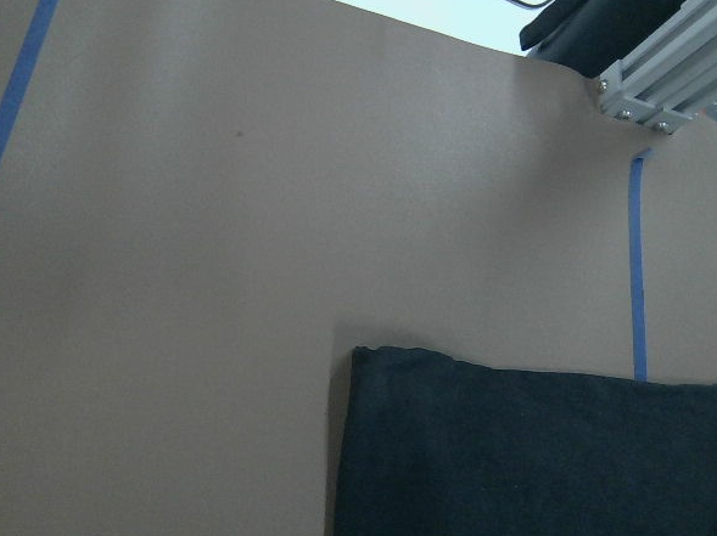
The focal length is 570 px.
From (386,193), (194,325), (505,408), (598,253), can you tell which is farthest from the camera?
(598,253)

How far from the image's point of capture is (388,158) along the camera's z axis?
1.187 feet

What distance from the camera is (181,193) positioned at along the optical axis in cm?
31.7

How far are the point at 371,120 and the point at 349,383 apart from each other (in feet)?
0.552

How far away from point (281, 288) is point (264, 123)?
0.104 meters

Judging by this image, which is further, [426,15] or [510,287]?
[426,15]

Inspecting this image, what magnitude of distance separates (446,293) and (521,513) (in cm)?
12.9

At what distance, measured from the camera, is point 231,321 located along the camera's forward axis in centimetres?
30.5

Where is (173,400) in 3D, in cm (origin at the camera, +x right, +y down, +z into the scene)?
(-9.3, 6.7, 28.5)

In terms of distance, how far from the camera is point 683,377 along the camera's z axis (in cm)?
37.8

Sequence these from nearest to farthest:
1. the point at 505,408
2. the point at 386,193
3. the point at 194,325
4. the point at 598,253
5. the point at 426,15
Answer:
the point at 194,325 → the point at 505,408 → the point at 386,193 → the point at 598,253 → the point at 426,15

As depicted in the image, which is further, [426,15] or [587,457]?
[426,15]

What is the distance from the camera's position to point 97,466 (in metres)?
0.267

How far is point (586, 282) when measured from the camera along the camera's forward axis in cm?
37.7

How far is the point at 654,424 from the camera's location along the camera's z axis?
355 mm

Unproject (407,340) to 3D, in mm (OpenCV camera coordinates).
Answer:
(28, 43, 331)

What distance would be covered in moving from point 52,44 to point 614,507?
41.7cm

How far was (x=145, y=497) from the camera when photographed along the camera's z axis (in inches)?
10.60

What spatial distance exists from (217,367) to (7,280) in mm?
111

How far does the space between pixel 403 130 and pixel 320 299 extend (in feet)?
0.422

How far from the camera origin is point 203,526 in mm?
273

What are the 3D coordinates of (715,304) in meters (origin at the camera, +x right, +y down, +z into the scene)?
(0.254, 0.026, 0.403)

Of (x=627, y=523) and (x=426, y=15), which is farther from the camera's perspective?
(x=426, y=15)
